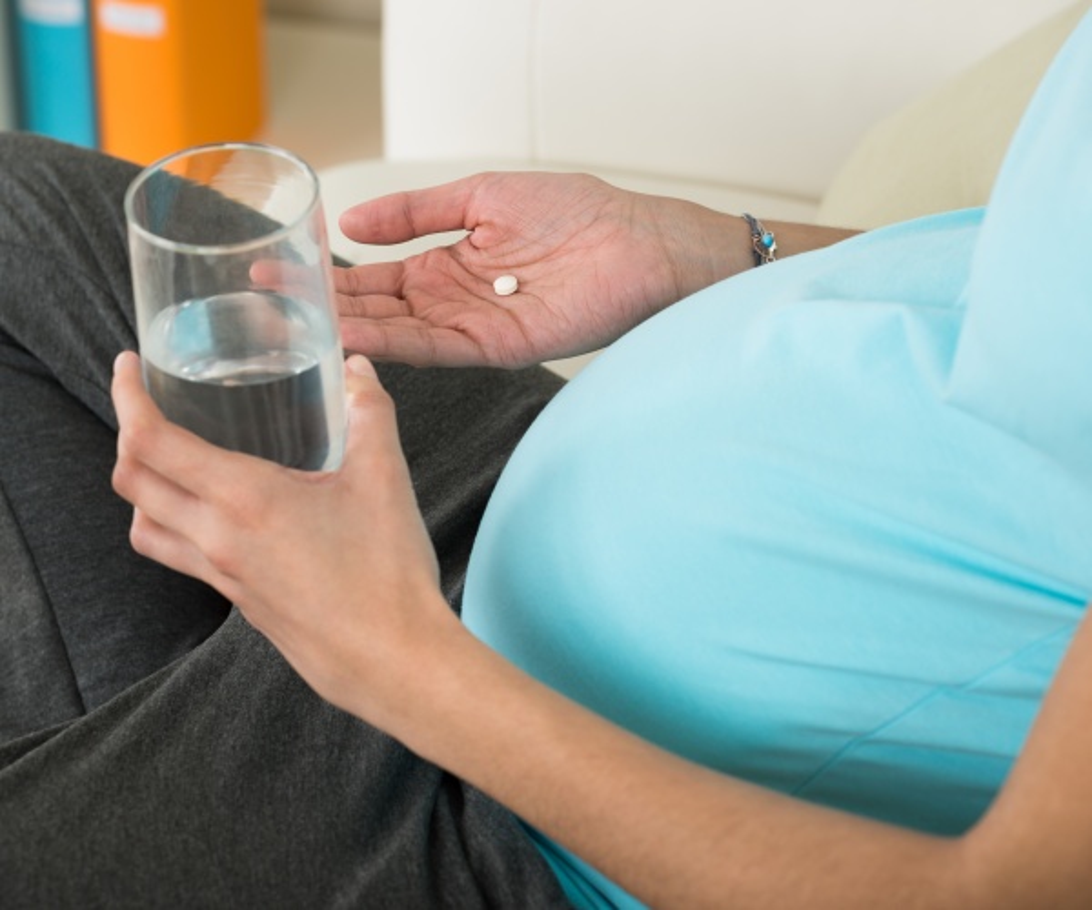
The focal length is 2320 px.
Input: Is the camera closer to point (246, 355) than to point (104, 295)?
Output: yes
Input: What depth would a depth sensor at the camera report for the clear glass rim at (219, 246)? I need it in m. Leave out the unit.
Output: 0.792
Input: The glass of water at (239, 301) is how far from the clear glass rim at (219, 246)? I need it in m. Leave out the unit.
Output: 0.029
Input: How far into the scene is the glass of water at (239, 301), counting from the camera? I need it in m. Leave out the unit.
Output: 0.815
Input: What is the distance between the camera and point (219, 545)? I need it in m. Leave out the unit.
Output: 0.824
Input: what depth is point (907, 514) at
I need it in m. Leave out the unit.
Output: 0.859
